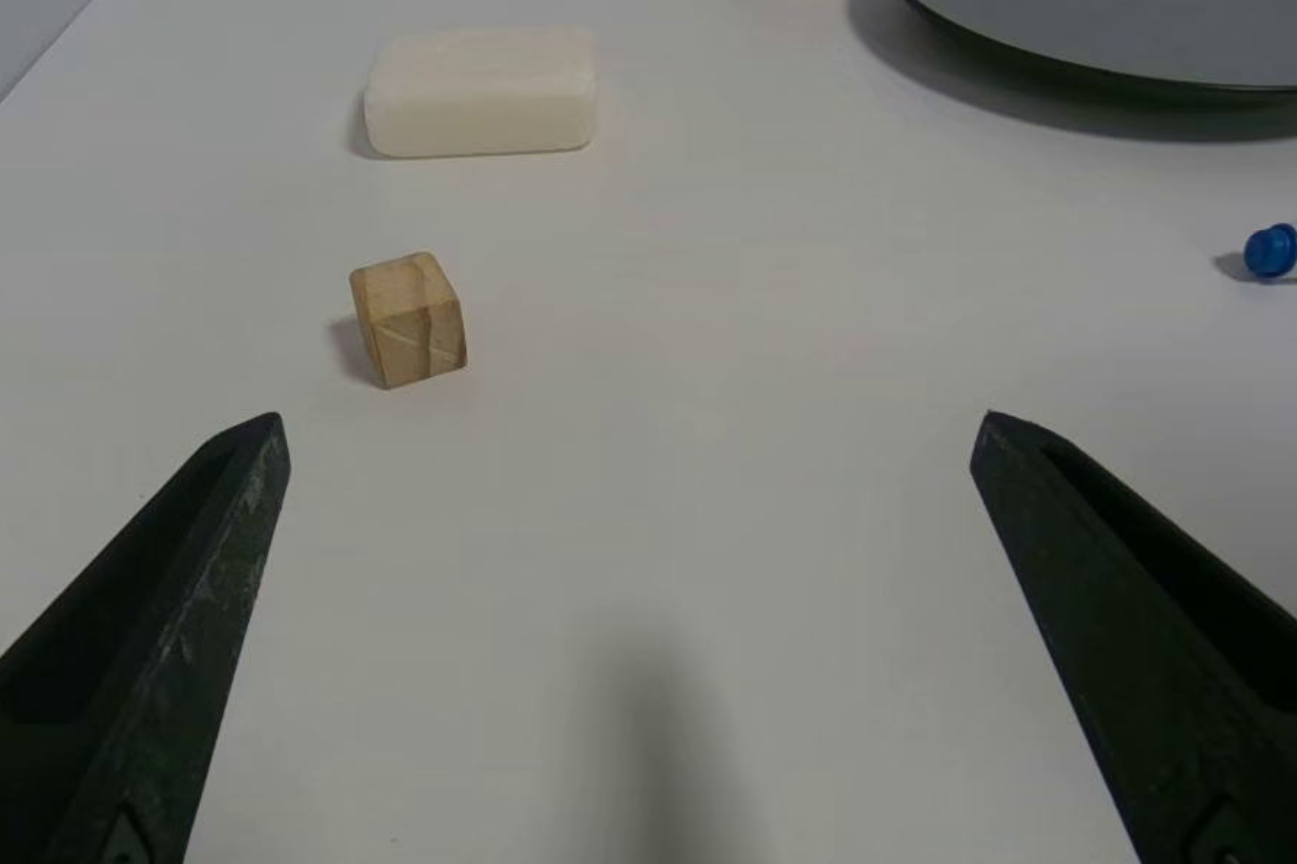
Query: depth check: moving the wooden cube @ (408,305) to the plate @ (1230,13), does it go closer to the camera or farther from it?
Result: farther
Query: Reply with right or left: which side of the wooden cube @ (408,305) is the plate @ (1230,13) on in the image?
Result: right
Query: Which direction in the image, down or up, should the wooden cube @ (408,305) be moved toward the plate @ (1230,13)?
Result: up
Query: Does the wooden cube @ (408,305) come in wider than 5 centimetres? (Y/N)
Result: N
